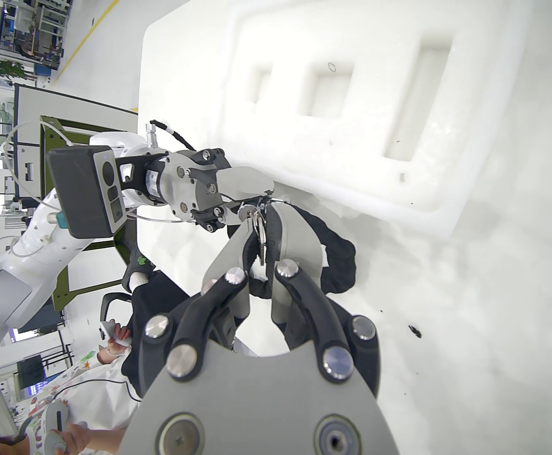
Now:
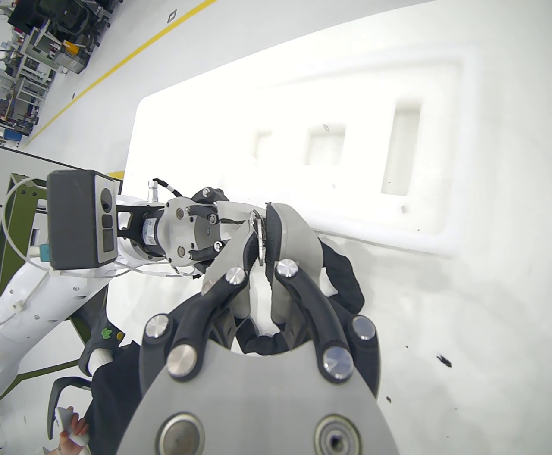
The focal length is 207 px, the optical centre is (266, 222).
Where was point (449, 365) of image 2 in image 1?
[419, 335]
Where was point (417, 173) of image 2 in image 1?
[428, 134]
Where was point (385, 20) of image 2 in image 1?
out of view
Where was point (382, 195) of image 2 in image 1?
[383, 159]
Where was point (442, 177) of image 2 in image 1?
[457, 142]
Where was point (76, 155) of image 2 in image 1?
[100, 90]
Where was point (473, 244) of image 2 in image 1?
[478, 224]
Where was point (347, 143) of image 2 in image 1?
[353, 89]
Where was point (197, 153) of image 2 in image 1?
[201, 94]
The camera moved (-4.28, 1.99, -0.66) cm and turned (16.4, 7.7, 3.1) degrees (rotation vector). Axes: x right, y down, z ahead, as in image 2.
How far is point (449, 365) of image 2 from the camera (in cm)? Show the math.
Same point in image 1: (419, 335)
Lens distortion: too large to triangulate
Depth ≈ 18.7 cm
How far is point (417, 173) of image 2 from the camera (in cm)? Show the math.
Same point in image 1: (428, 134)
Lens distortion: too large to triangulate
Depth ≈ 19.0 cm
